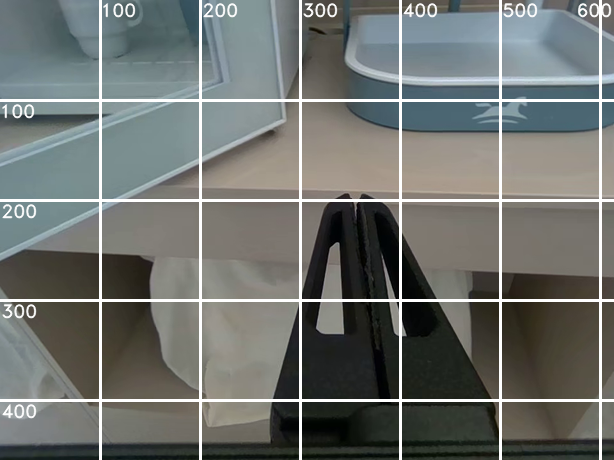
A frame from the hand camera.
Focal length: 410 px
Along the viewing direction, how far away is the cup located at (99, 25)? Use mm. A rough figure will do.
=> 536 mm, roughly.
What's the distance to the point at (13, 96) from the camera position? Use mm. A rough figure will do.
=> The camera is 527 mm from the point at (13, 96).
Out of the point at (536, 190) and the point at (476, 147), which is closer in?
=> Pretty sure it's the point at (536, 190).
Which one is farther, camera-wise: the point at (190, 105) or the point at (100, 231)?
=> The farther one is the point at (100, 231).
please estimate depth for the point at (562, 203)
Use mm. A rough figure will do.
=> 362 mm from the camera.
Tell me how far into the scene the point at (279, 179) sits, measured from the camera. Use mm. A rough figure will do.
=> It's about 406 mm away.
